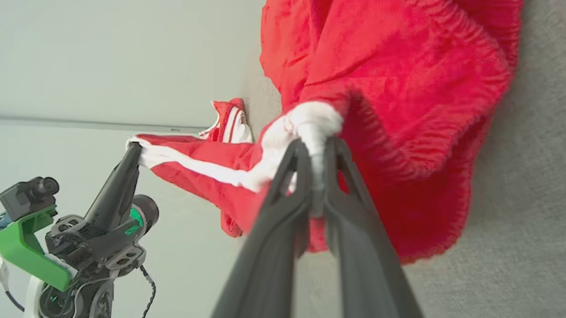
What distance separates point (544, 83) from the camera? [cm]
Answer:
It's about 11.6 centimetres away.
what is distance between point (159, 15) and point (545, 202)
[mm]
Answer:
About 948 millimetres, straight-line.
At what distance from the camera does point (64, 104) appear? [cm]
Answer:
I'd estimate 120.7 centimetres.
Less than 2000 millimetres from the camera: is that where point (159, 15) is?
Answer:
yes
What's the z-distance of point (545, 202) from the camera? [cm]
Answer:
It's 12.9 centimetres away.
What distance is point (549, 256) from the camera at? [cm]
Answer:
Maybe 13.5 centimetres.
